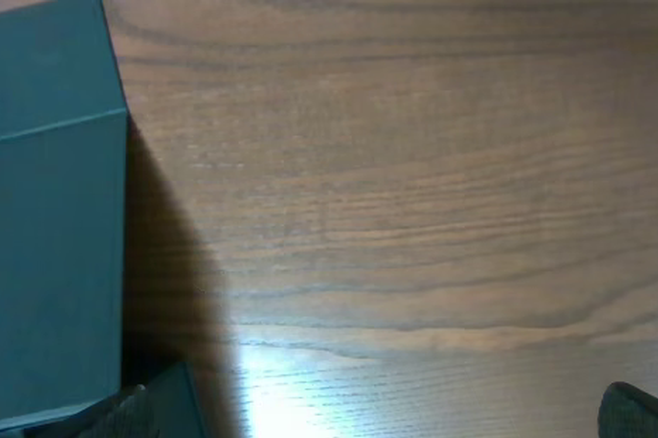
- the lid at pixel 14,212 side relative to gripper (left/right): left
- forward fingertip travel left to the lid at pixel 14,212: 18.7 centimetres
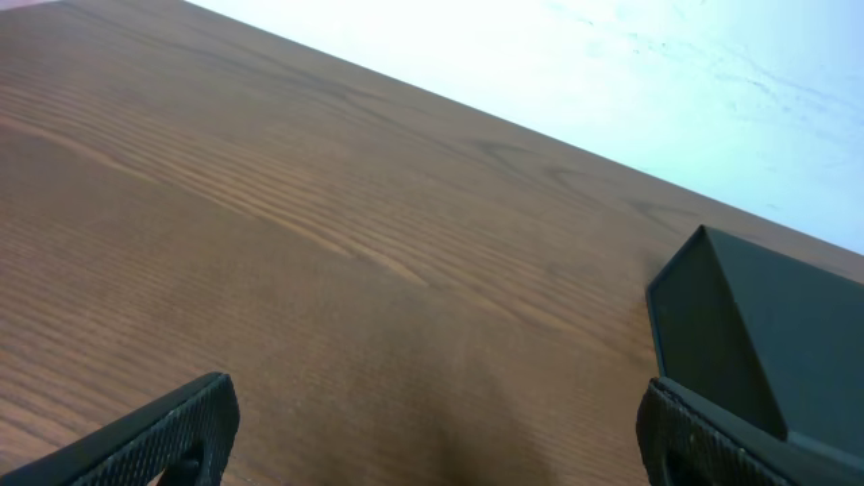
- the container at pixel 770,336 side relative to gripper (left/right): right
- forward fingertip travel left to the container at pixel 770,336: 13.9 centimetres
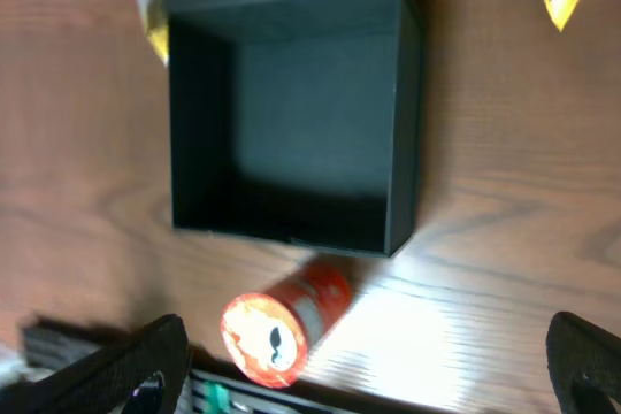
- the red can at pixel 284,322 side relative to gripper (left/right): left
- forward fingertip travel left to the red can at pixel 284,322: 14.0 centimetres
